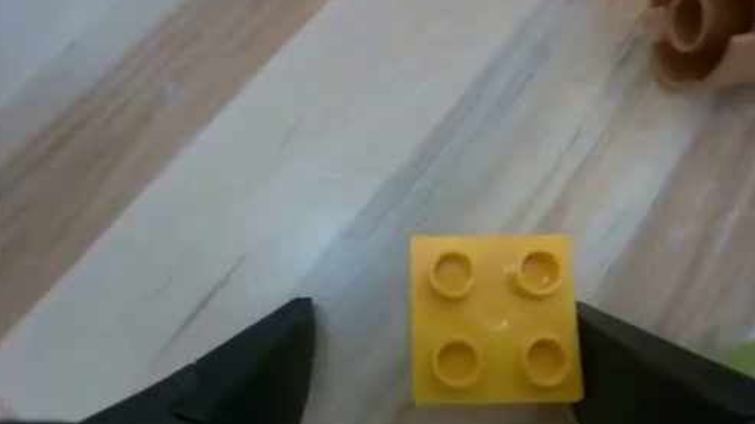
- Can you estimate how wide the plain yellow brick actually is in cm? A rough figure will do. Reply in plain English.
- About 3 cm, judging by the image.
